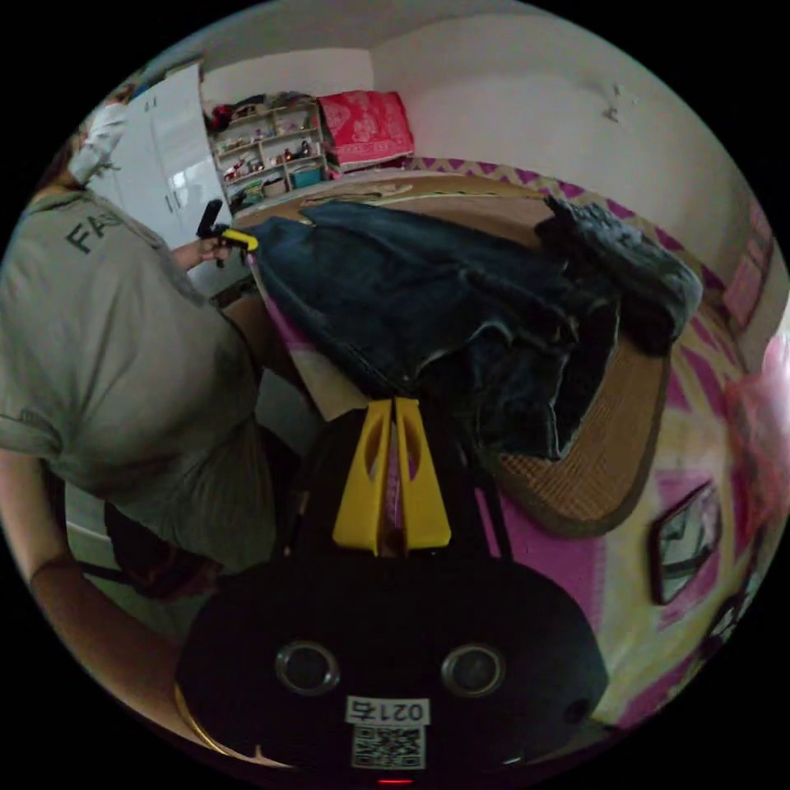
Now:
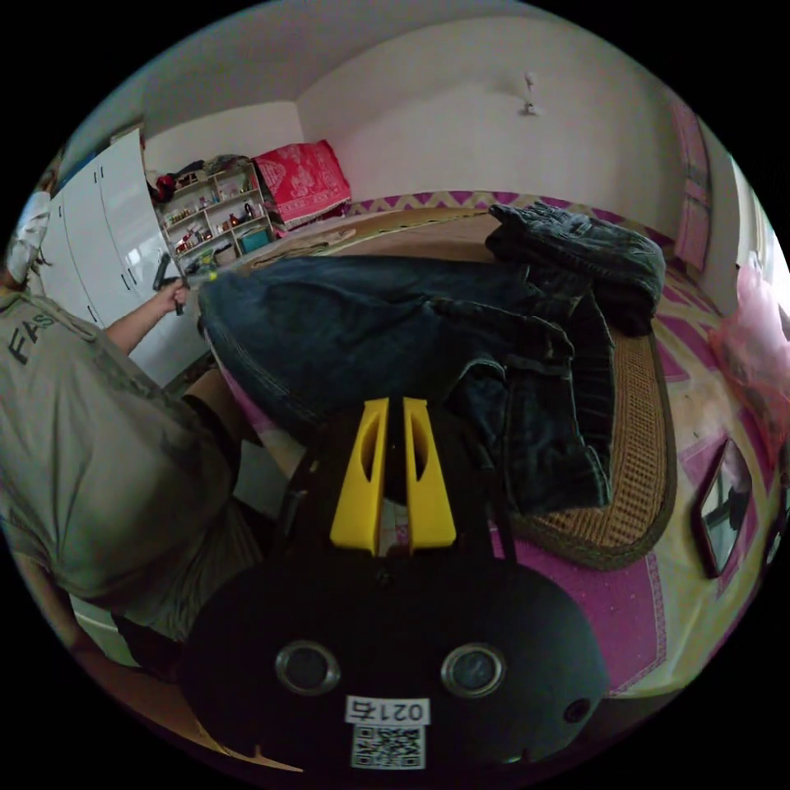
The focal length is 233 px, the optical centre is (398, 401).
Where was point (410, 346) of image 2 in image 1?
[438, 303]
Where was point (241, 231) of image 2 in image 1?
[294, 167]
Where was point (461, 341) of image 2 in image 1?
[482, 308]
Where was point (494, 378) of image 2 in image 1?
[500, 343]
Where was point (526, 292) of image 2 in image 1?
[557, 283]
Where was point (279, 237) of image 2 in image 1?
[332, 178]
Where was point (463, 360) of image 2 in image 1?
[480, 320]
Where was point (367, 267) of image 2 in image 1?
[416, 225]
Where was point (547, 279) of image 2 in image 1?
[581, 277]
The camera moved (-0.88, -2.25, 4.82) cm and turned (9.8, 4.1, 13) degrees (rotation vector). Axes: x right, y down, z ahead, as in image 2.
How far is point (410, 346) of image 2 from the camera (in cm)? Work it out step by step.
In image 1: (438, 303)
Lens distortion: small
Without the rotation = (438, 303) rotated by (-9.8, -4.1, -13) degrees = (402, 343)
Disparity in x = 402 - 410 = -8 px, too small to triangulate
Depth ~ 30.5 cm
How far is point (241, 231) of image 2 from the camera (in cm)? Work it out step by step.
In image 1: (294, 167)
Lens distortion: too large to triangulate
Depth ~ 217.3 cm
